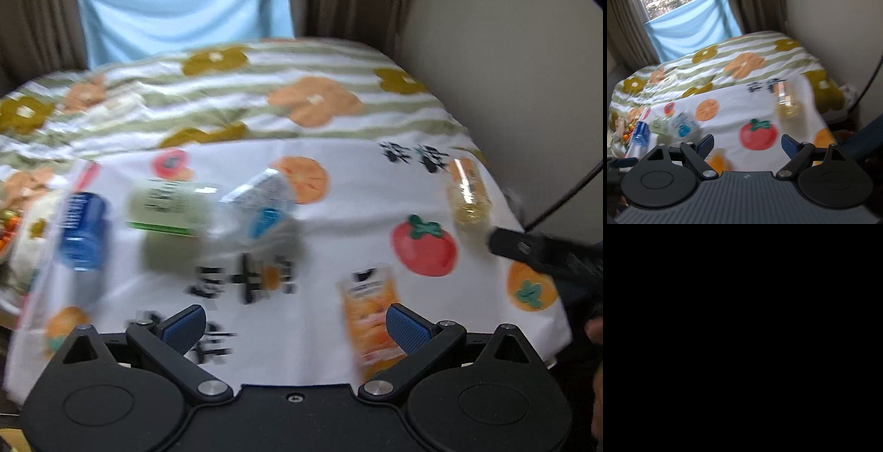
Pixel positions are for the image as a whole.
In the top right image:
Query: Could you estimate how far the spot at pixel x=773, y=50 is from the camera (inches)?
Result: around 34.6 inches
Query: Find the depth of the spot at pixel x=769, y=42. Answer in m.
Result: around 0.983 metres
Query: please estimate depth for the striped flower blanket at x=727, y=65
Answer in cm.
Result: around 87.6 centimetres
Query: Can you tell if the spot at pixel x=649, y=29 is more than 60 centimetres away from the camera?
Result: yes
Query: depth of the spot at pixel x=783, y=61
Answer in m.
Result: around 0.730 metres
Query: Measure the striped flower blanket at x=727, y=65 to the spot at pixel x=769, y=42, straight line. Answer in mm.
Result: around 426 millimetres
